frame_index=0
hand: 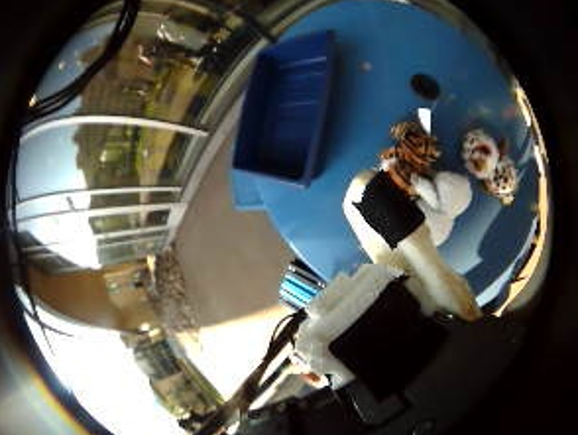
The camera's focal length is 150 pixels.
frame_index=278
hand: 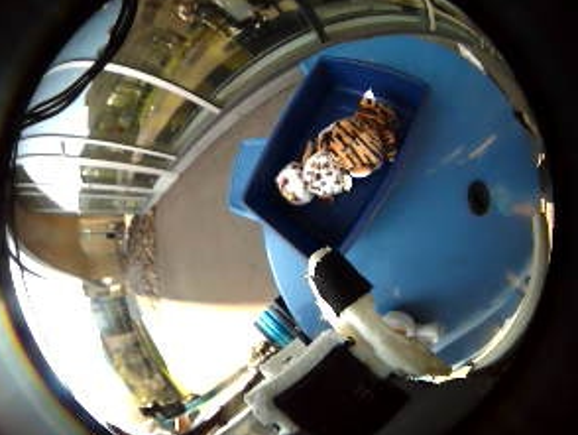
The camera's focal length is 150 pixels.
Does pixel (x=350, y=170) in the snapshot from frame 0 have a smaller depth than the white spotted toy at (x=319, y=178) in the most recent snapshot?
no

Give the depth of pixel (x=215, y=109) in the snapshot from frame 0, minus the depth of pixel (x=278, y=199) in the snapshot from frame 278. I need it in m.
0.96 m

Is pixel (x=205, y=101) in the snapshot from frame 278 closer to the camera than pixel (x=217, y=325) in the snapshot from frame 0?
yes

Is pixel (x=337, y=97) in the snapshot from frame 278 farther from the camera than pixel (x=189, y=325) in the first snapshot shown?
no

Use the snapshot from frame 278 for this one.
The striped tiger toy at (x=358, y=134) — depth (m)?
0.19 m

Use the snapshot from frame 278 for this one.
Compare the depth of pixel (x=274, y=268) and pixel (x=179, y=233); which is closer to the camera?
pixel (x=274, y=268)

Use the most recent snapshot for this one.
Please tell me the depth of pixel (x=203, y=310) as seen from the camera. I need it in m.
1.85 m

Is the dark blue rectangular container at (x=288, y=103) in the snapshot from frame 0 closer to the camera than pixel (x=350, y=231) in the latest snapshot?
no

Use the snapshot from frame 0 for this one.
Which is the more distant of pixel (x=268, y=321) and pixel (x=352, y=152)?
pixel (x=268, y=321)

